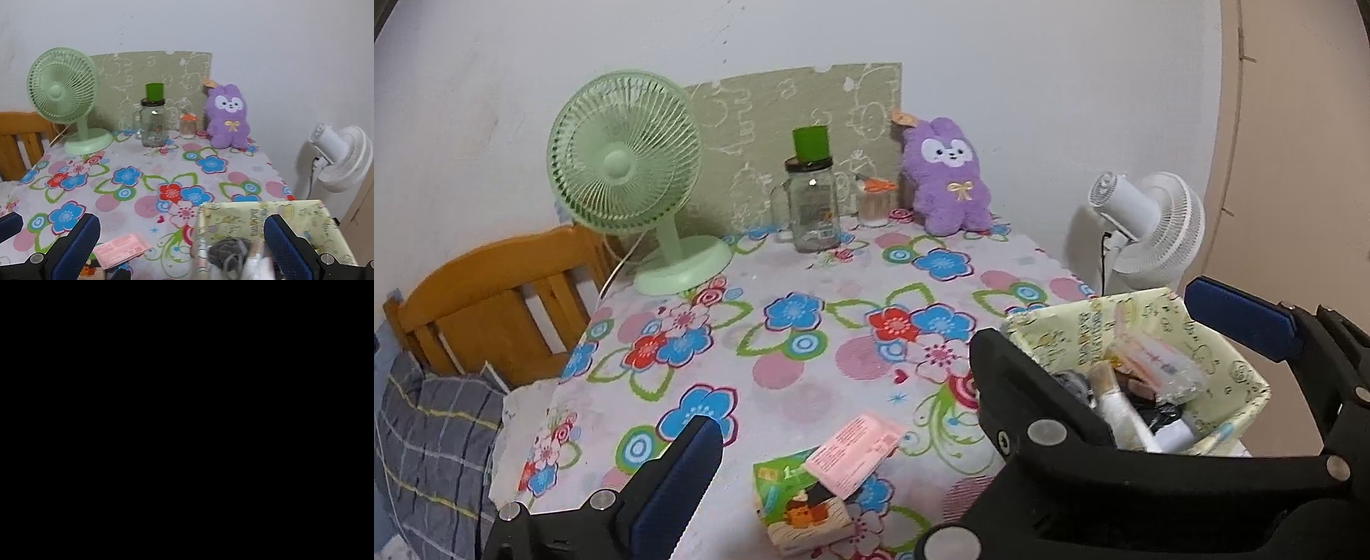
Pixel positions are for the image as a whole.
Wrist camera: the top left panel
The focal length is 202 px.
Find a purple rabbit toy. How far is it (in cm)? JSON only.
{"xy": [227, 116], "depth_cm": 58.5}
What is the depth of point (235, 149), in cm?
59.8
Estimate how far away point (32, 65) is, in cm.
37.6
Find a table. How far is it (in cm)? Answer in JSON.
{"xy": [131, 196], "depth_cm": 40.9}
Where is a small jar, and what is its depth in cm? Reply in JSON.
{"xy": [188, 126], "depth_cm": 63.5}
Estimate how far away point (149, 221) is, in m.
0.351
